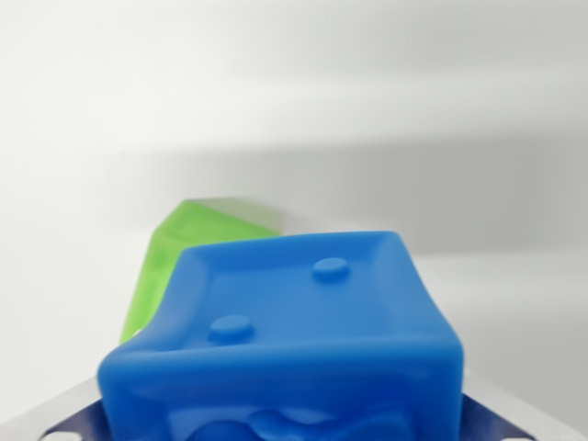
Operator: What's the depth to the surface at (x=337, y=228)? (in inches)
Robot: That's 9.4 inches.
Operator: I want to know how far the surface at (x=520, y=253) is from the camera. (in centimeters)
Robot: 24.2 centimeters or so.
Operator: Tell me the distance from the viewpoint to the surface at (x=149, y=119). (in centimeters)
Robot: It's 22.4 centimeters away.
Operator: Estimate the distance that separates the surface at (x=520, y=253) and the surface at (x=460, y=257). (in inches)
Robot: I'd say 1.2 inches.
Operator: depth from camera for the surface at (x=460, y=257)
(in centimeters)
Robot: 24.3 centimeters from the camera.
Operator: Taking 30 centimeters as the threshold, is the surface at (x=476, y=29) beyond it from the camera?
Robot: No
